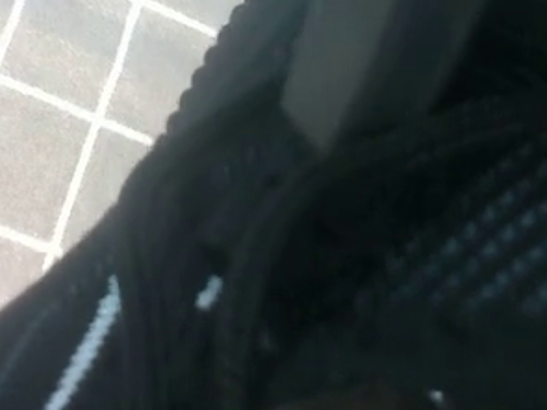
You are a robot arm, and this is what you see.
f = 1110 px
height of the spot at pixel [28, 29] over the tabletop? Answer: 0.0 cm.
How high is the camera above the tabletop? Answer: 36.5 cm.
